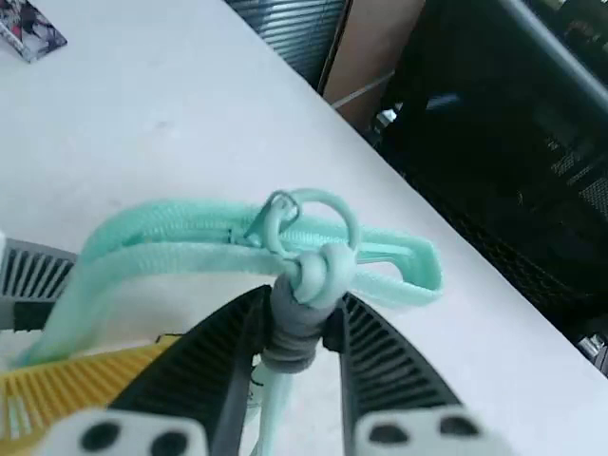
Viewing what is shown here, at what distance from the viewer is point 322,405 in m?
0.339

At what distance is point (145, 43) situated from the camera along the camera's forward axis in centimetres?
47.8

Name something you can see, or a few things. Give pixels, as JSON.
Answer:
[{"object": "zipper pull cord", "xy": [298, 276]}]

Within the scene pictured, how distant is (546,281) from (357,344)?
66.6 centimetres

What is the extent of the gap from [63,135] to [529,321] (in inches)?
19.89

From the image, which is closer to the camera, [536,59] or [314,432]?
[314,432]

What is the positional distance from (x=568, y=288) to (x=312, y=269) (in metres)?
0.665

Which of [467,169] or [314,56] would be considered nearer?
[467,169]

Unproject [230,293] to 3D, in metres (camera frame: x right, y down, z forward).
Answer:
(-0.072, 0.055, 0.365)

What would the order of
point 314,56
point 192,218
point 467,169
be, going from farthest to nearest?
point 314,56 > point 467,169 > point 192,218

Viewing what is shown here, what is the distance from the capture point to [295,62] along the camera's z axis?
1.240m

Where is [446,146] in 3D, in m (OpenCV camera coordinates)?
(0.206, -0.127, 0.668)

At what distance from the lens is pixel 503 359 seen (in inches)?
17.16

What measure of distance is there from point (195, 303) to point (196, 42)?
0.332m

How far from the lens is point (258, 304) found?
0.124m

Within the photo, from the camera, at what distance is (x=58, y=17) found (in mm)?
447

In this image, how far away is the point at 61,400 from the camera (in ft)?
0.443

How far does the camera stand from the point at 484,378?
0.414m
